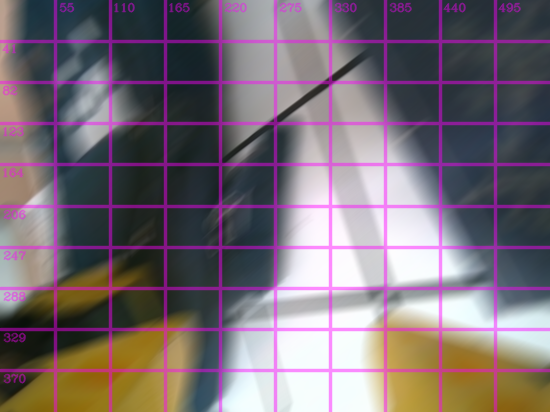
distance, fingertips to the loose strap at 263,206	0.092 m
